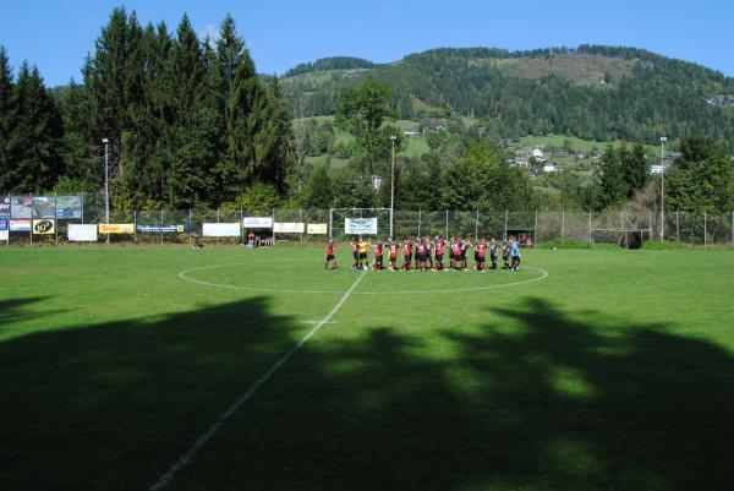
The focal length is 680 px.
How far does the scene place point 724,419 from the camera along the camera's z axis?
8.02m

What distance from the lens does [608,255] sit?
41.8m

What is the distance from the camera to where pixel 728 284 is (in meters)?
23.0

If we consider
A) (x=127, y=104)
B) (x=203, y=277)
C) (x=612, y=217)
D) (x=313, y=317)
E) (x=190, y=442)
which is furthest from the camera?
(x=127, y=104)

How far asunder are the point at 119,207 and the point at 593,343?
55395mm

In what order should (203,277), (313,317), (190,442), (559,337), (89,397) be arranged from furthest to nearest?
(203,277), (313,317), (559,337), (89,397), (190,442)

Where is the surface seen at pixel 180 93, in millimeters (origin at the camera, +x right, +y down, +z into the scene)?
(-18013, -14647, 65312)

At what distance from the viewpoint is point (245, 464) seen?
653 cm

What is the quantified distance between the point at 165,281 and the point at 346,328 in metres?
12.6

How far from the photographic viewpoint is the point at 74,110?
69.6m

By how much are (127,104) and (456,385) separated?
210 ft

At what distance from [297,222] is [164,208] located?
16225mm

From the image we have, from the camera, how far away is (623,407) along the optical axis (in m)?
8.56

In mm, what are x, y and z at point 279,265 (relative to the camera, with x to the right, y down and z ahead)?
(-4223, 945, 32656)

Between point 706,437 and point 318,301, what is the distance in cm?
1252

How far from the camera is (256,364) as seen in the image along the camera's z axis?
11.0 metres

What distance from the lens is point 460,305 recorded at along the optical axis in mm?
17984

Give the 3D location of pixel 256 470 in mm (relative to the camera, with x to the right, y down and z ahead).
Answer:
(-1043, 2121, 6375)

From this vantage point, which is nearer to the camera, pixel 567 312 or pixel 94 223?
pixel 567 312

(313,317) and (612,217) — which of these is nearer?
(313,317)

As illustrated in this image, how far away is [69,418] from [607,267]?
27538mm

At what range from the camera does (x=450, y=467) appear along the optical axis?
6496mm

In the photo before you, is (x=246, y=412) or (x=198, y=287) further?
(x=198, y=287)
